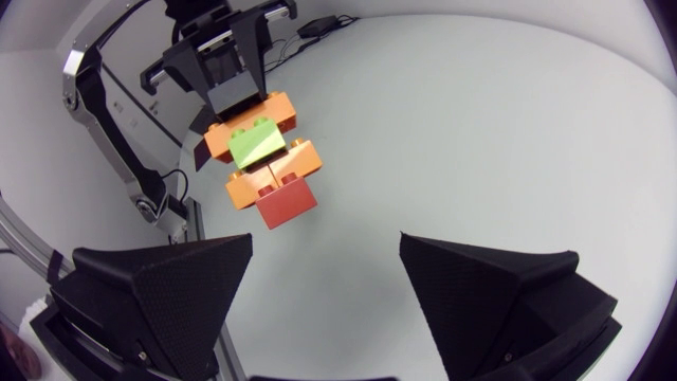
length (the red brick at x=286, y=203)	3.1 centimetres
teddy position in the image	not in frame
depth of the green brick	13.4 centimetres
